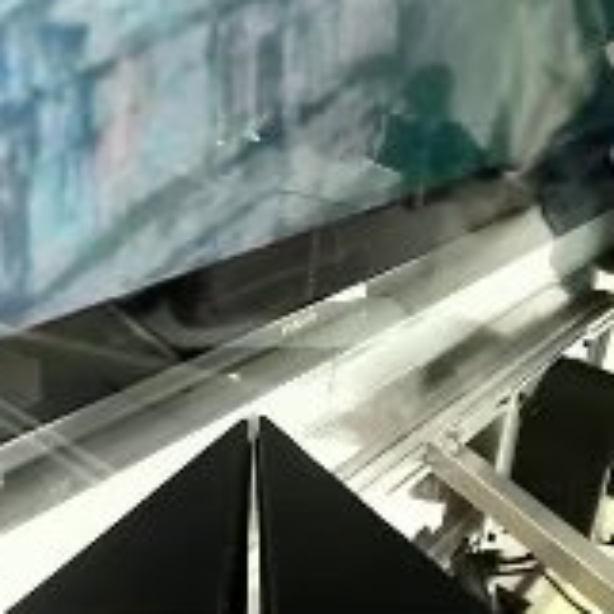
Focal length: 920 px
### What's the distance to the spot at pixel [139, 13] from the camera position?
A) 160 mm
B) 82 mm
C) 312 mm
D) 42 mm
C

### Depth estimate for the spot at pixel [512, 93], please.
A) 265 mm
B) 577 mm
B

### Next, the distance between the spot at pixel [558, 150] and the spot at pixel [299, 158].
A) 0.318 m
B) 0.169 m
A

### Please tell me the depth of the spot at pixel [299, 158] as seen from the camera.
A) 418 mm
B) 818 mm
A

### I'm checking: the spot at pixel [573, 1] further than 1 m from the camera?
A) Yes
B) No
B

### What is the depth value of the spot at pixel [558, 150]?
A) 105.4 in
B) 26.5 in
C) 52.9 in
B

